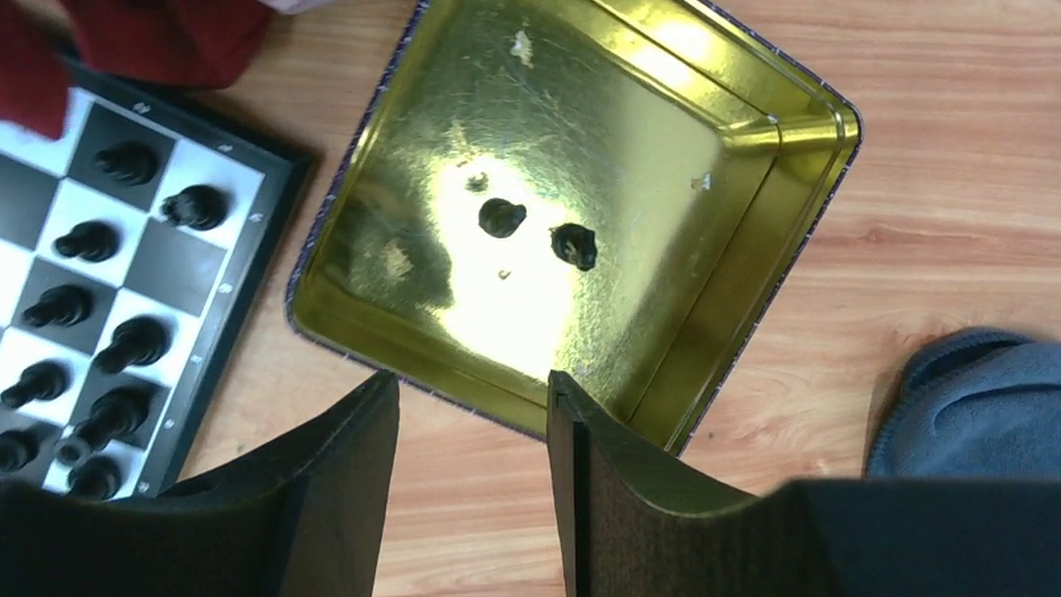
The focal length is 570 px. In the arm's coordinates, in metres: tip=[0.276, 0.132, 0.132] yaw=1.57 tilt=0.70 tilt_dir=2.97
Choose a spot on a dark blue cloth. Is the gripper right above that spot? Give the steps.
Dark blue cloth: pixel (973, 420)
Spot straight below the gripper: (446, 310)
Gap right in the picture ~ 0.263 m
Gap up in the picture ~ -0.058 m
Picture right, in the arm's axes = (cos(yaw), sin(yaw)) = (cos(1.57), sin(1.57)) = (0.001, 1.000)
Picture up, in the arm's axes = (-sin(yaw), cos(yaw)) = (-1.000, 0.001)
Move = gap right * picture right + gap up * picture up = 0.263 * (0.001, 1.000) + (-0.058) * (-1.000, 0.001) = (0.058, 0.263) m
Goal = tip + move = (0.276, 0.132) + (0.058, 0.263) = (0.334, 0.395) m
Distance to move = sqrt(0.058**2 + 0.263**2) = 0.269 m
Lined up (within 0.02 m)? 0.269 >= 0.02, so no
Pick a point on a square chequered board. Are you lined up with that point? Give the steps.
Square chequered board: pixel (23, 188)
Spot straight below the gripper: (446, 310)
Gap right in the picture ~ -0.158 m
Gap up in the picture ~ 0.053 m
Picture right, in the arm's axes = (cos(yaw), sin(yaw)) = (cos(1.57), sin(1.57)) = (0.001, 1.000)
Picture up, in the arm's axes = (-sin(yaw), cos(yaw)) = (-1.000, 0.001)
Move = gap right * picture right + gap up * picture up = -0.158 * (0.001, 1.000) + 0.053 * (-1.000, 0.001) = (-0.053, -0.158) m
Goal = tip + move = (0.276, 0.132) + (-0.053, -0.158) = (0.223, -0.026) m
Distance to move = sqrt((-0.053)**2 + (-0.158)**2) = 0.167 m
Lined up (within 0.02 m)? 0.167 >= 0.02, so no
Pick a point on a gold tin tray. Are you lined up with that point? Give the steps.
Gold tin tray: pixel (610, 110)
Spot straight below the gripper: (446, 310)
Gap right in the picture ~ 0.073 m
Gap up in the picture ~ 0.089 m
Picture right, in the arm's axes = (cos(yaw), sin(yaw)) = (cos(1.57), sin(1.57)) = (0.001, 1.000)
Picture up, in the arm's axes = (-sin(yaw), cos(yaw)) = (-1.000, 0.001)
Move = gap right * picture right + gap up * picture up = 0.073 * (0.001, 1.000) + 0.089 * (-1.000, 0.001) = (-0.089, 0.073) m
Goal = tip + move = (0.276, 0.132) + (-0.089, 0.073) = (0.187, 0.205) m
Distance to move = sqrt((-0.089)**2 + 0.073**2) = 0.115 m
Lined up (within 0.02 m)? 0.115 >= 0.02, so no
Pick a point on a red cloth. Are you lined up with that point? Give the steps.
Red cloth: pixel (159, 40)
Spot straight below the gripper: (446, 310)
Gap right in the picture ~ -0.100 m
Gap up in the picture ~ 0.103 m
Picture right, in the arm's axes = (cos(yaw), sin(yaw)) = (cos(1.57), sin(1.57)) = (0.001, 1.000)
Picture up, in the arm's axes = (-sin(yaw), cos(yaw)) = (-1.000, 0.001)
Move = gap right * picture right + gap up * picture up = -0.100 * (0.001, 1.000) + 0.103 * (-1.000, 0.001) = (-0.103, -0.100) m
Goal = tip + move = (0.276, 0.132) + (-0.103, -0.100) = (0.173, 0.032) m
Distance to move = sqrt((-0.103)**2 + (-0.100)**2) = 0.144 m
Lined up (within 0.02 m)? 0.144 >= 0.02, so no
